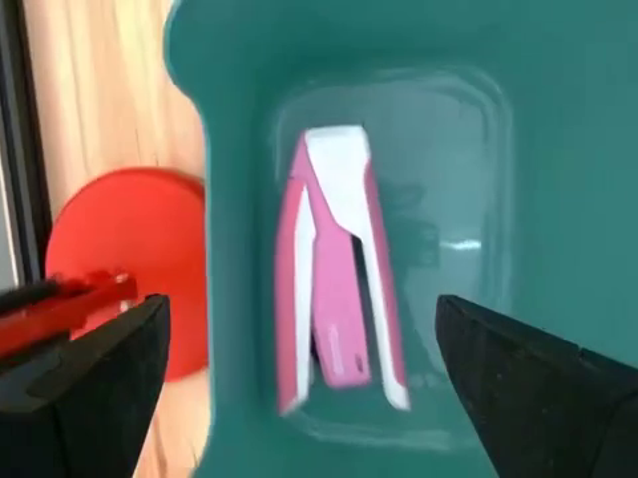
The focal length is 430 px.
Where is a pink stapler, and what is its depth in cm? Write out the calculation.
Location: (328, 210)
Opposite edges: (334, 126), (343, 386)
Size in pixels = sqrt((343 - 334)^2 + (386 - 126)^2) = 260 px
True size ≈ 14.6 cm
Distance from the camera = focal length * true size / size in pixels = 430 * 14.6 / 260 = 24.1 cm
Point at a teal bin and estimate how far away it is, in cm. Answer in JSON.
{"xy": [515, 97], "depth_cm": 23.4}
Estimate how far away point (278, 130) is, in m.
0.270
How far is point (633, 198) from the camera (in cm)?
15.7
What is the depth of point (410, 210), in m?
0.260
